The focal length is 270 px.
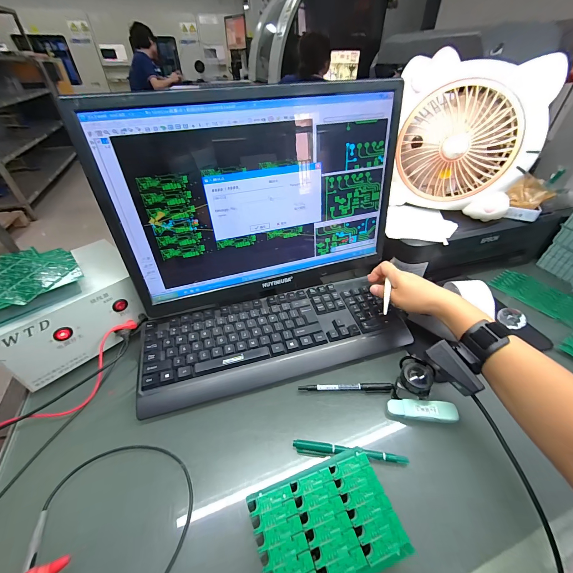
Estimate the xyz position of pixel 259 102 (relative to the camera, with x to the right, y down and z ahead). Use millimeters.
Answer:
(-34, -236, 346)

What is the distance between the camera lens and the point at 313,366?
42.2cm

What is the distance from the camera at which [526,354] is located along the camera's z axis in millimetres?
301

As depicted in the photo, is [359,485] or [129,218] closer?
[359,485]

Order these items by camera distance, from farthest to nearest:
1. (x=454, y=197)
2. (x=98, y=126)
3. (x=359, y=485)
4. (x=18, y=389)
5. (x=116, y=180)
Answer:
1. (x=454, y=197)
2. (x=18, y=389)
3. (x=116, y=180)
4. (x=98, y=126)
5. (x=359, y=485)

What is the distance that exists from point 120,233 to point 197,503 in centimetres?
34.7

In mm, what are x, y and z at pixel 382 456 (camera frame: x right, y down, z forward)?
(117, 208, 330)

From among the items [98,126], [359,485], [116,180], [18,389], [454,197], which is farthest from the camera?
[454,197]

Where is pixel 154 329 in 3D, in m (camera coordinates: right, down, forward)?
(-0.222, 0.072, 0.453)

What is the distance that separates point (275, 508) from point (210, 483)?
10.0 cm

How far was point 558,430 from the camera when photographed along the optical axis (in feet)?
0.866

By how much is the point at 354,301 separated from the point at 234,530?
1.193 ft

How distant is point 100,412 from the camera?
1.285 ft

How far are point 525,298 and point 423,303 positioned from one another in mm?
352

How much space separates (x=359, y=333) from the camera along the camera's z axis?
1.505 feet

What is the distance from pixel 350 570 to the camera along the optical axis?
8.97 inches

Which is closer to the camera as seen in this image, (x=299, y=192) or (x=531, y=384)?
(x=531, y=384)

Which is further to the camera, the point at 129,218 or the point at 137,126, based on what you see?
the point at 129,218

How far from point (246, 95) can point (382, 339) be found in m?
0.411

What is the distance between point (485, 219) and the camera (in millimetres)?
539

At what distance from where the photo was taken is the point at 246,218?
41.5cm

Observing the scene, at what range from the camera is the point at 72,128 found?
0.988 ft

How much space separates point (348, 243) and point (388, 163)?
0.146 metres
